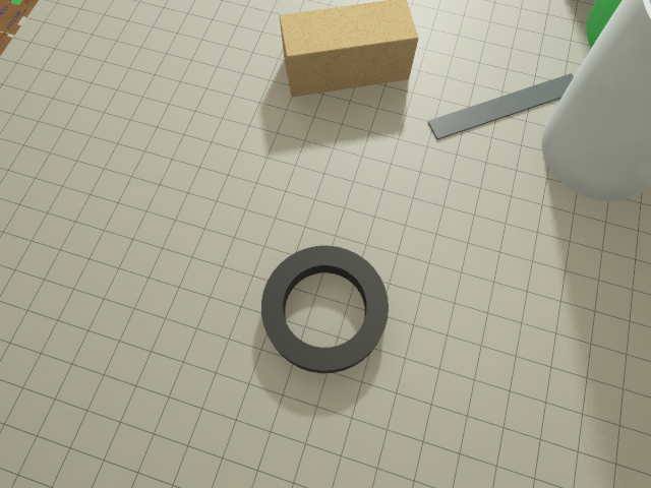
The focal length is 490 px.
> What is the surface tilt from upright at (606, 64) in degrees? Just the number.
2
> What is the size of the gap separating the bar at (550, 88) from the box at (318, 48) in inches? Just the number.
2.3
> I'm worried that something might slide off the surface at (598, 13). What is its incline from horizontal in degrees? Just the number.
85
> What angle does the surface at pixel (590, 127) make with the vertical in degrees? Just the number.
3
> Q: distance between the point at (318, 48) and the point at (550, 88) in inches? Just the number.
10.5
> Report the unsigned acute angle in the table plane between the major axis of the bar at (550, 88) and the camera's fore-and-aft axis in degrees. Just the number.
70
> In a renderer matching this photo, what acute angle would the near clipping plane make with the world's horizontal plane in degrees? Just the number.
21
